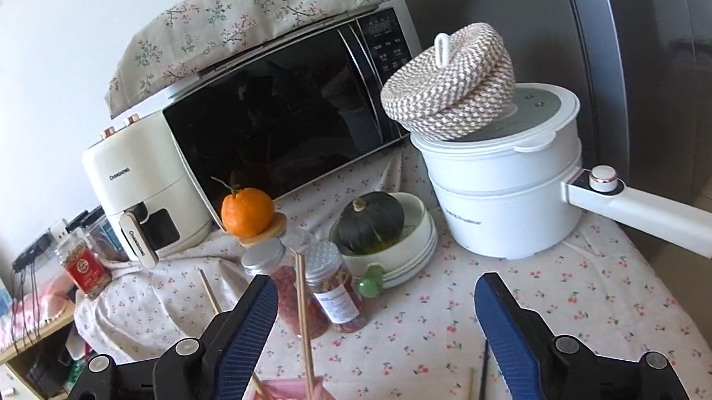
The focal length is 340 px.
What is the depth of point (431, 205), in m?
0.644
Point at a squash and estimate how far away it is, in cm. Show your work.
Position in the image: (370, 222)
Edges: (336, 235), (403, 211)
Size in the image = √((403 − 336)² + (235 − 211)²) = 71 px
True size ≈ 10.2 cm
Distance from the camera = focal length × true size / size in the image = 340 × 10.2 / 71 = 48.8 cm
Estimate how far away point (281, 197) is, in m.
0.592
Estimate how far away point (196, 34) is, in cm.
43.2
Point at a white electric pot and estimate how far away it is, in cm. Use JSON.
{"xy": [513, 188], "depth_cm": 36.2}
